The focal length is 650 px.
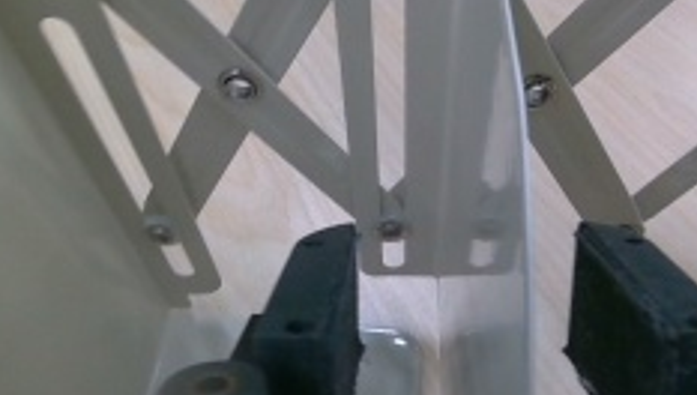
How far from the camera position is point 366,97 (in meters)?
0.130

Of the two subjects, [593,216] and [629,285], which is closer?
[629,285]

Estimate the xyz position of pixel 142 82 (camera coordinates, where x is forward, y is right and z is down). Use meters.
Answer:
(0.304, -0.091, -0.051)

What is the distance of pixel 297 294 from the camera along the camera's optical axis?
0.085 meters

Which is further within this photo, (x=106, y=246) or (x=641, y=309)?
(x=106, y=246)

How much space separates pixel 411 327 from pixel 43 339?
4.24 inches

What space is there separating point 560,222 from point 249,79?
0.140 metres

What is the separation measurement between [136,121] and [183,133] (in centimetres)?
1.1

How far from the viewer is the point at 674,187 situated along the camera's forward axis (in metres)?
0.164

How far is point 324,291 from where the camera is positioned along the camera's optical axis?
0.085 m

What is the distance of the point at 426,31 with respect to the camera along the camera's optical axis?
0.361 feet

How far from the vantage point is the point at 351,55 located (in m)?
0.117

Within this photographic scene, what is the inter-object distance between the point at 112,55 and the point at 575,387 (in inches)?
6.22

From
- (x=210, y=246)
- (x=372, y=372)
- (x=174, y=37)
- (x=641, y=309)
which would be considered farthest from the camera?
(x=210, y=246)

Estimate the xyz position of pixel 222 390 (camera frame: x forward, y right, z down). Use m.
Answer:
(0.069, -0.013, 0.021)

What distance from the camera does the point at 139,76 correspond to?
12.08 inches

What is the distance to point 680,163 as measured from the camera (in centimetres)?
16.0

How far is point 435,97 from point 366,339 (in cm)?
10.9

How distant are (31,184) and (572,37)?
0.123m

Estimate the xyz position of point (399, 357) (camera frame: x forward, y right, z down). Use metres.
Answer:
(0.207, 0.017, 0.052)

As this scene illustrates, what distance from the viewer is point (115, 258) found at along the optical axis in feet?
0.616

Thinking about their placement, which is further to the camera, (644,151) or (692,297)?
(644,151)

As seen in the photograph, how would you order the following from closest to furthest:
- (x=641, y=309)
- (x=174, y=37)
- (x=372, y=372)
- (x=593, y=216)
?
1. (x=641, y=309)
2. (x=174, y=37)
3. (x=593, y=216)
4. (x=372, y=372)
